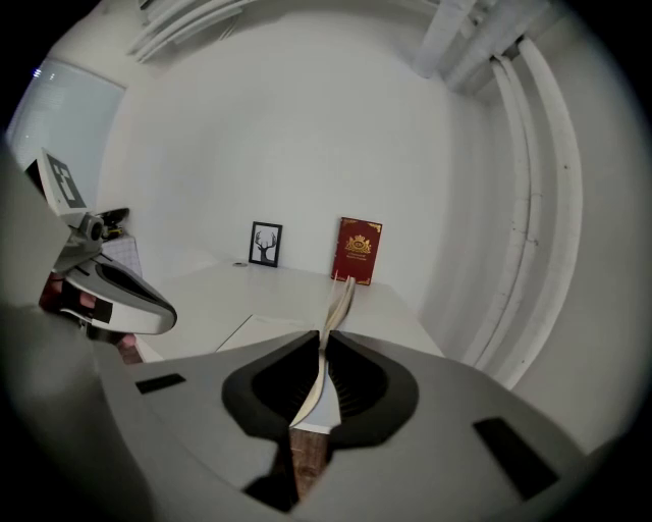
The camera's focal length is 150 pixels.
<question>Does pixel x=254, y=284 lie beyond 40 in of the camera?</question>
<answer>no</answer>
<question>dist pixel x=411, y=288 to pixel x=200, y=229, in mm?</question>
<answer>approx 1163 mm</answer>
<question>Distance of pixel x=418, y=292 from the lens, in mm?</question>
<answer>It's about 682 mm away.</answer>
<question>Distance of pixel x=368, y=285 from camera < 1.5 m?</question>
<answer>yes</answer>
